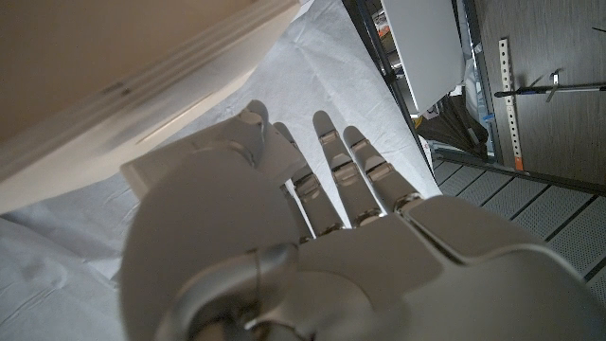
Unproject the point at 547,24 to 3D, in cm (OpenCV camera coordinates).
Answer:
(123.6, -70.5, 105.0)

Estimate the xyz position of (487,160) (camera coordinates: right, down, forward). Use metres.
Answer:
(1.585, -0.133, 1.780)

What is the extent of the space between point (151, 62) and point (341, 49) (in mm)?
519

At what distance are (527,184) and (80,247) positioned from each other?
8.051 ft

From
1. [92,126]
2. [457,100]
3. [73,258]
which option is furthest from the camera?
[457,100]

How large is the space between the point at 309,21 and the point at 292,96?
0.153 metres

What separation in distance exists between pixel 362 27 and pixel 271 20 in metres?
0.527

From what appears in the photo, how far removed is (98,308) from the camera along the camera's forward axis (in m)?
0.507

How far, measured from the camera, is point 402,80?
4.855ft

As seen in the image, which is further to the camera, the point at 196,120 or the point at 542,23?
the point at 542,23

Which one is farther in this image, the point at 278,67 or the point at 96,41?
the point at 278,67

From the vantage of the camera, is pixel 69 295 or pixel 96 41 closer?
pixel 96 41

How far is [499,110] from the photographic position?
145.8 cm

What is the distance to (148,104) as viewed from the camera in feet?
0.288

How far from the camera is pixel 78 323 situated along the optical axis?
49.7 cm

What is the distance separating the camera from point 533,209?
4.659 ft

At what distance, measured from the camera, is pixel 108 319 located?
1.708ft

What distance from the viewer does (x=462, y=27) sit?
1.355 meters

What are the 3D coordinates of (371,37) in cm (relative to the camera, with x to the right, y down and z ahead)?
(18.2, -32.7, 53.3)

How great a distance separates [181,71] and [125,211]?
0.530m

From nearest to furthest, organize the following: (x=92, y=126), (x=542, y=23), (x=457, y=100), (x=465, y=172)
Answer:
(x=92, y=126)
(x=542, y=23)
(x=457, y=100)
(x=465, y=172)

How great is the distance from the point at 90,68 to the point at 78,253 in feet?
1.922

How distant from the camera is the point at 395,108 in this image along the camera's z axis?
1.912 feet
